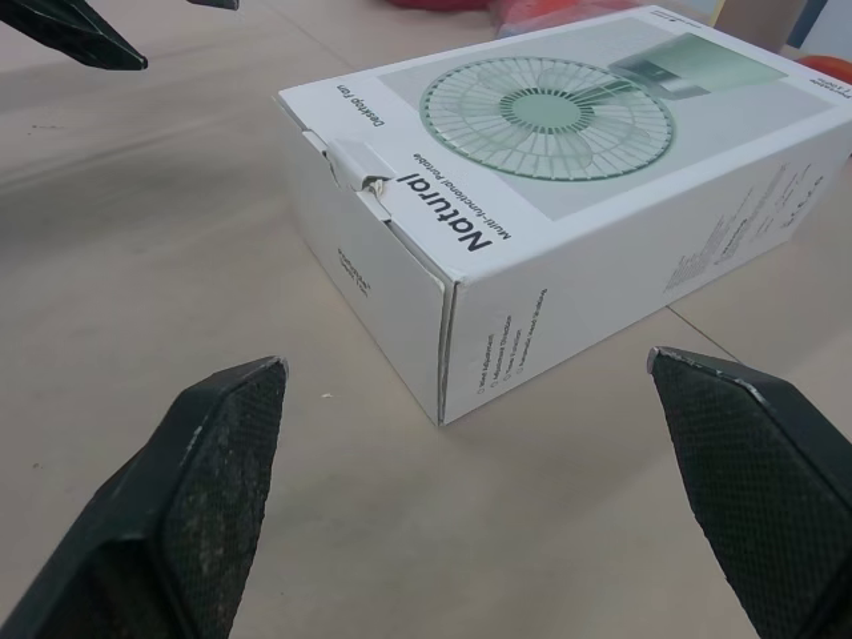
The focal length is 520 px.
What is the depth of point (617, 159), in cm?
20.6
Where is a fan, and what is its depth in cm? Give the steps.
Location: (542, 119)
Edges: (421, 103), (673, 134)
Apparent span = √((673 − 421)² + (134 − 103)²) = 254 px
Physical span ≈ 11.1 cm
Distance from the camera = focal length × physical span ÷ apparent span = 520 × 11.1 ÷ 254 = 22.7 cm
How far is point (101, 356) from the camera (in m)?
0.234
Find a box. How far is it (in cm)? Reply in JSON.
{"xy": [507, 199], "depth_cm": 18.7}
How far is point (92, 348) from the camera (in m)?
0.238
